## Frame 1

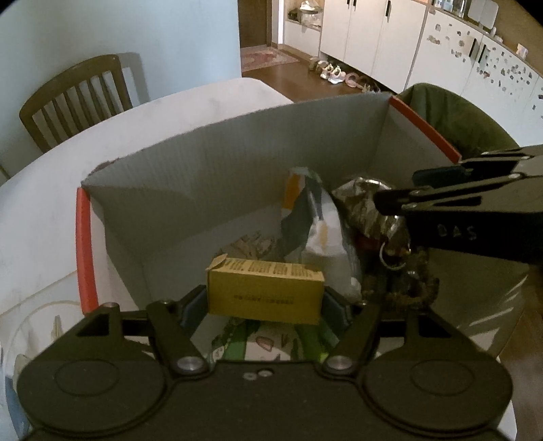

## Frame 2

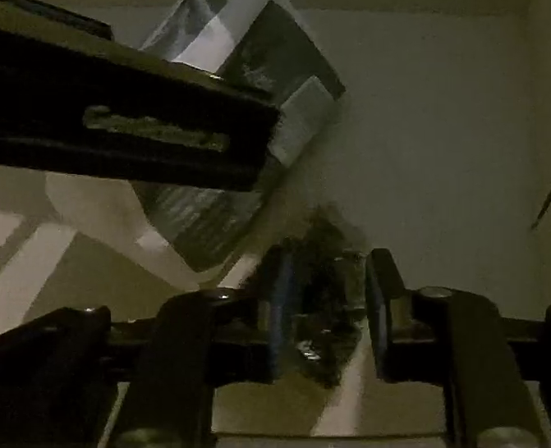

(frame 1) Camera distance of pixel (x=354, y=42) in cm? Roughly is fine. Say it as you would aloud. One hundred fifty-four centimetres.
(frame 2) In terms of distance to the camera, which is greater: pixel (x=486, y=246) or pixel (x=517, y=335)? Pixel (x=486, y=246).
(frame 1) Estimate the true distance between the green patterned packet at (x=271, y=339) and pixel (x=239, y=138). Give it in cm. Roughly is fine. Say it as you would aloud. Fourteen centimetres.
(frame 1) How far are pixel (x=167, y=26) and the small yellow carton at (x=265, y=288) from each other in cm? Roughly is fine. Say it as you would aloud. One hundred eleven centimetres.
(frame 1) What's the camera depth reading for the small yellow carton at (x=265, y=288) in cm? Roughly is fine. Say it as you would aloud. Fourteen centimetres.
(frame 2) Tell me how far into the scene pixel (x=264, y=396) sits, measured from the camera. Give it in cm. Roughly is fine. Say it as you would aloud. Twenty-one centimetres.
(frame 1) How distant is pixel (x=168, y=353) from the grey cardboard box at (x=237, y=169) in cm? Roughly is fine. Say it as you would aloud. Sixteen centimetres.
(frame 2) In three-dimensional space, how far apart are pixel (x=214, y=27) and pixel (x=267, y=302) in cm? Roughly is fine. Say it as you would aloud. Twelve centimetres.
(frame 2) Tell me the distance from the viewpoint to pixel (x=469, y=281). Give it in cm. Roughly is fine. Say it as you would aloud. Twenty-one centimetres.
